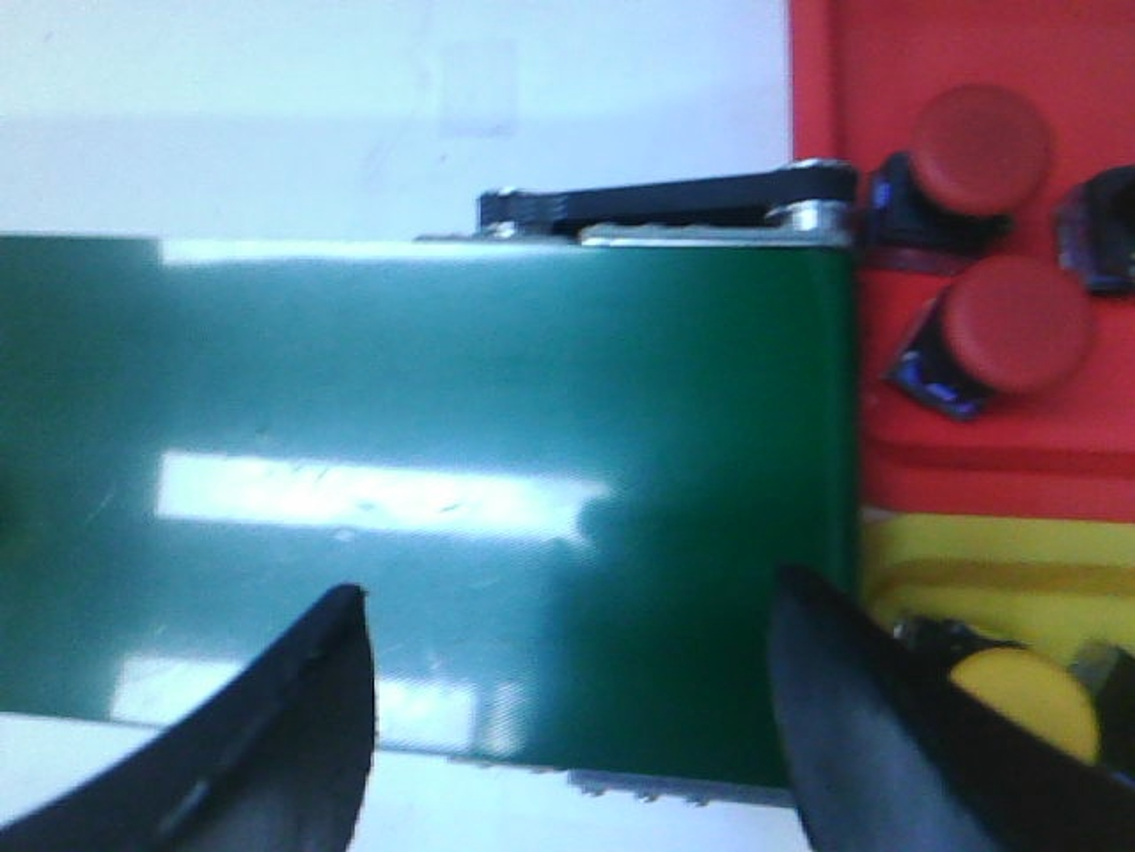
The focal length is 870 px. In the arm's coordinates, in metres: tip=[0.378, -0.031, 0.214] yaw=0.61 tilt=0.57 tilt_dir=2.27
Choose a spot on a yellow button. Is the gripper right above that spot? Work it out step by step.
Yellow button: pixel (1025, 687)
Where the gripper would land: (609, 614)
Gap right in the image ≈ 0.104 m
Gap up in the image ≈ -0.019 m
Image right, in the arm's axes = (cos(yaw), sin(yaw)) = (cos(0.61), sin(0.61)) = (0.820, 0.573)
Image up, in the arm's axes = (-sin(yaw), cos(yaw)) = (-0.573, 0.820)
Move = gap right × image right + gap up × image up = 0.104 × (0.820, 0.573) + (-0.019) × (-0.573, 0.820) = (0.096, 0.044) m
New position = tip + move = (0.378, -0.031) + (0.096, 0.044) = (0.474, 0.013) m
Distance to move = √(0.096² + 0.044²) = 0.106 m
Lined up (within 0.02 m)? 0.106 ≥ 0.02, so no
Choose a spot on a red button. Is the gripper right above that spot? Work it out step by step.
Red button: pixel (983, 141)
Where the gripper would land: (609, 614)
Gap right in the image ≈ 0.108 m
Gap up in the image ≈ 0.126 m
Image right, in the arm's axes = (cos(yaw), sin(yaw)) = (cos(0.61), sin(0.61)) = (0.820, 0.573)
Image up, in the arm's axes = (-sin(yaw), cos(yaw)) = (-0.573, 0.820)
Move = gap right × image right + gap up × image up = 0.108 × (0.820, 0.573) + 0.126 × (-0.573, 0.820) = (0.016, 0.165) m
New position = tip + move = (0.378, -0.031) + (0.016, 0.165) = (0.394, 0.134) m
Distance to move = √(0.016² + 0.165²) = 0.166 m
Lined up (within 0.02 m)? 0.166 ≥ 0.02, so no
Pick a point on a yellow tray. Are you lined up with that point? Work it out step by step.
Yellow tray: pixel (1041, 584)
Where the gripper would land: (609, 614)
Gap right in the image ≈ 0.141 m
Gap up in the image ≈ 0.006 m
Image right, in the arm's axes = (cos(yaw), sin(yaw)) = (cos(0.61), sin(0.61)) = (0.820, 0.573)
Image up, in the arm's axes = (-sin(yaw), cos(yaw)) = (-0.573, 0.820)
Move = gap right × image right + gap up × image up = 0.141 × (0.820, 0.573) + 0.006 × (-0.573, 0.820) = (0.112, 0.086) m
New position = tip + move = (0.378, -0.031) + (0.112, 0.086) = (0.490, 0.055) m
Distance to move = √(0.112² + 0.086²) = 0.141 m
Lined up (within 0.02 m)? 0.141 ≥ 0.02, so no
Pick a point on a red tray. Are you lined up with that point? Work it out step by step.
Red tray: pixel (1054, 453)
Where the gripper would land: (609, 614)
Gap right in the image ≈ 0.150 m
Gap up in the image ≈ 0.049 m
Image right, in the arm's axes = (cos(yaw), sin(yaw)) = (cos(0.61), sin(0.61)) = (0.820, 0.573)
Image up, in the arm's axes = (-sin(yaw), cos(yaw)) = (-0.573, 0.820)
Move = gap right × image right + gap up × image up = 0.150 × (0.820, 0.573) + 0.049 × (-0.573, 0.820) = (0.095, 0.126) m
New position = tip + move = (0.378, -0.031) + (0.095, 0.126) = (0.473, 0.095) m
Distance to move = √(0.095² + 0.126²) = 0.158 m
Lined up (within 0.02 m)? 0.158 ≥ 0.02, so no
